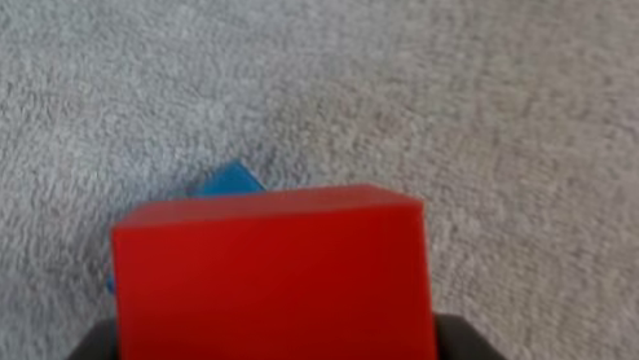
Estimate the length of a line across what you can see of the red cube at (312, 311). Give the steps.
Actual size: about 3.8 cm
Edge pixels: (116, 322), (430, 305)
Size in pixels = sqrt((430 - 116)^2 + (322 - 305)^2) = 314 px
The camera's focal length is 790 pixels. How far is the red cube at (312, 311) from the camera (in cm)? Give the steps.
Depth = focal length * actual size / size in pixels = 790 * 3.8 / 314 = 9.6 cm
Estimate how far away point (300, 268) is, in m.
0.095
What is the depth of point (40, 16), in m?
0.210
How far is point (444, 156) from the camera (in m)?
0.203
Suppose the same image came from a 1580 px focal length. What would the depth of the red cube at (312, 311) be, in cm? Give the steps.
Depth = focal length * actual size / size in pixels = 1580 * 3.8 / 314 = 19.1 cm
